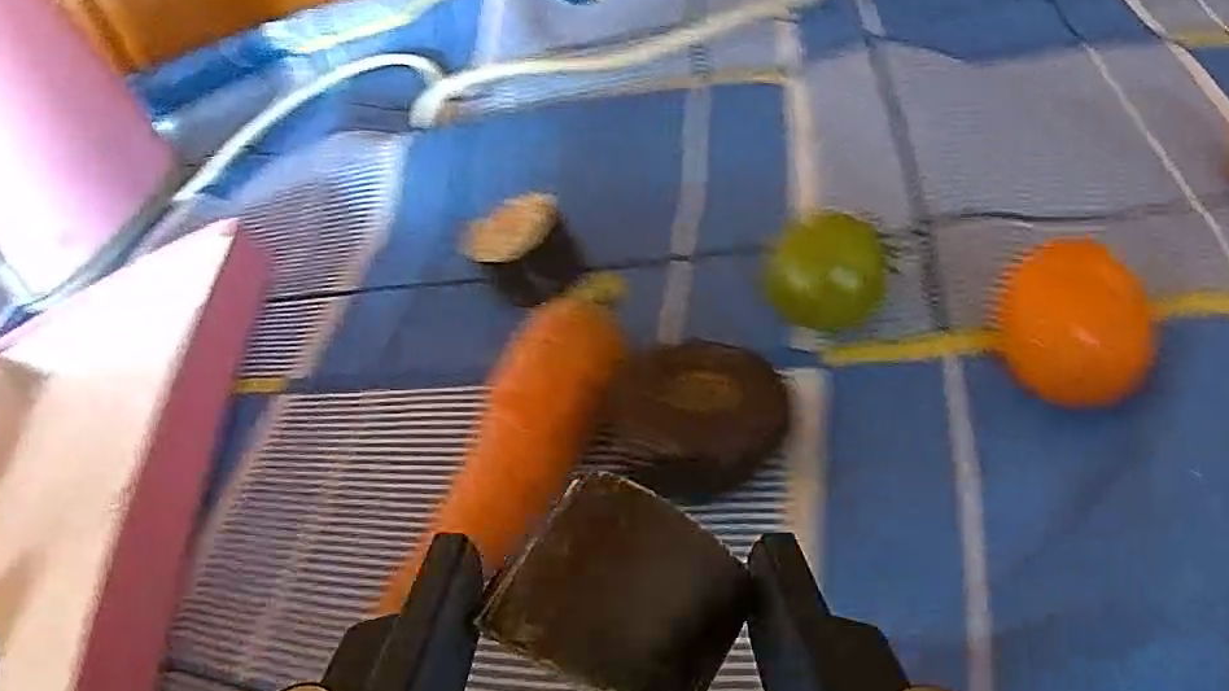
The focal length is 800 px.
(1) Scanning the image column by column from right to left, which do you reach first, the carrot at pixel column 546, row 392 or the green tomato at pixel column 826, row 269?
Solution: the green tomato
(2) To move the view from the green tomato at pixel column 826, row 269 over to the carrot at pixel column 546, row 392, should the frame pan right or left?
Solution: left
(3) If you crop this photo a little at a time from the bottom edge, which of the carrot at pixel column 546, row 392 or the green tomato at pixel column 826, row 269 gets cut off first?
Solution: the carrot
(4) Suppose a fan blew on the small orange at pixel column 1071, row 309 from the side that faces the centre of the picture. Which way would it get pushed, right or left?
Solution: right
